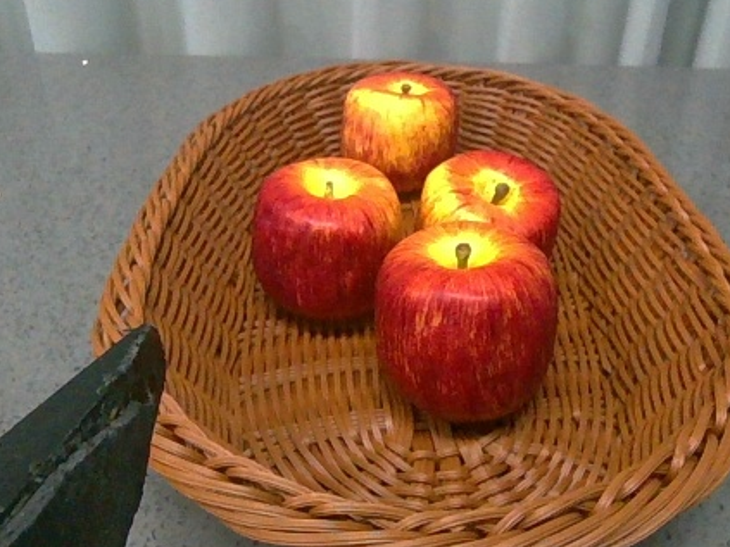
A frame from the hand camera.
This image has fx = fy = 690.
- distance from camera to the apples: 23 cm
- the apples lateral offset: Right 2 cm
